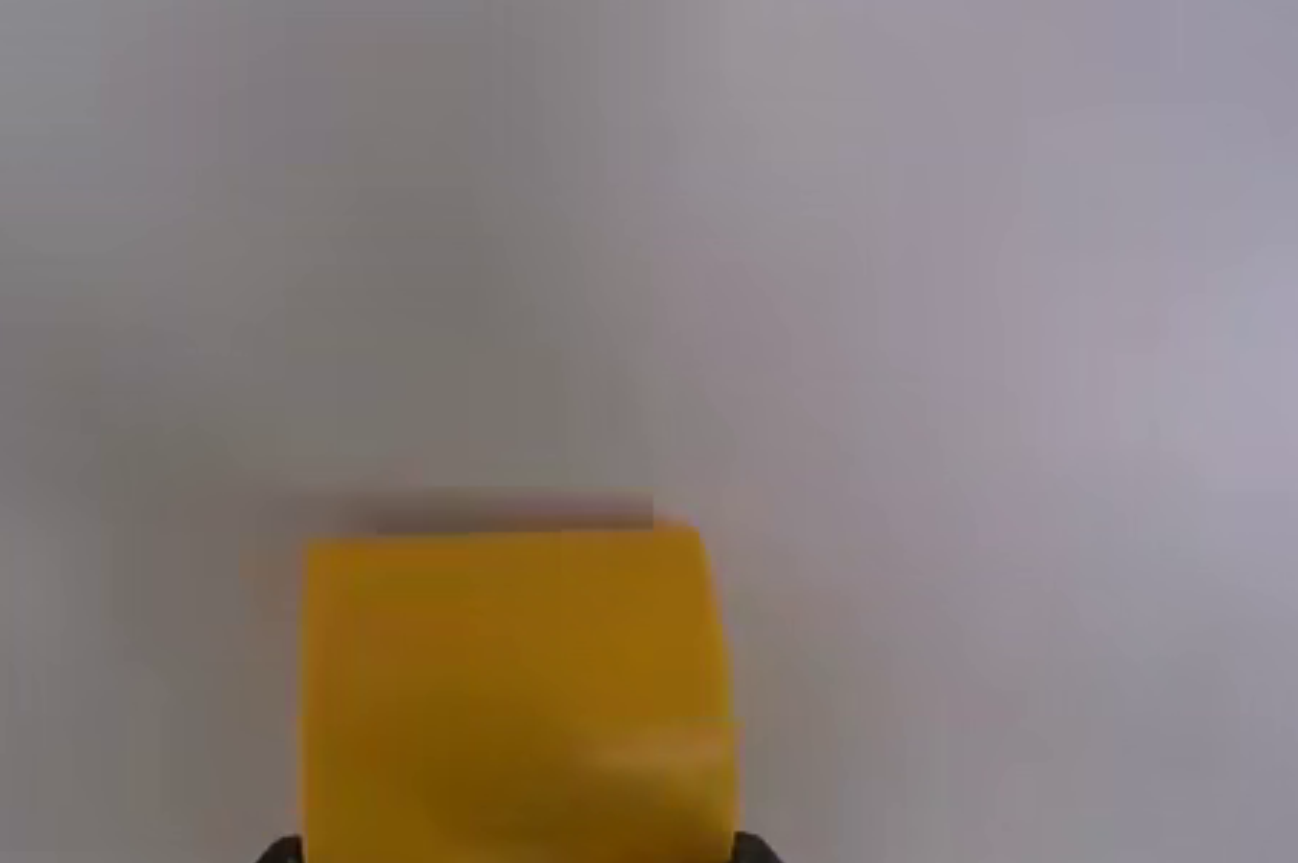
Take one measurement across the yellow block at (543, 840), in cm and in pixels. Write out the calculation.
Actual size ≈ 3.1 cm
Endpoints: (307, 851), (732, 833)
Apparent size = √((732 − 307)² + (851 − 833)²) = 425 px
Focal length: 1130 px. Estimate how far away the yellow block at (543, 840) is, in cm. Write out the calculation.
Depth = focal length × actual size ÷ apparent size = 1130 × 3.1 ÷ 425 = 8.2 cm
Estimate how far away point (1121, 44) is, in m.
0.083
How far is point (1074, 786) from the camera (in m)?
0.111
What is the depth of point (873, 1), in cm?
8.1
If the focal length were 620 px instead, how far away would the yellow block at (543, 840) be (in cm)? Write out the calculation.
Depth = focal length × actual size ÷ apparent size = 620 × 3.1 ÷ 425 = 4.5 cm
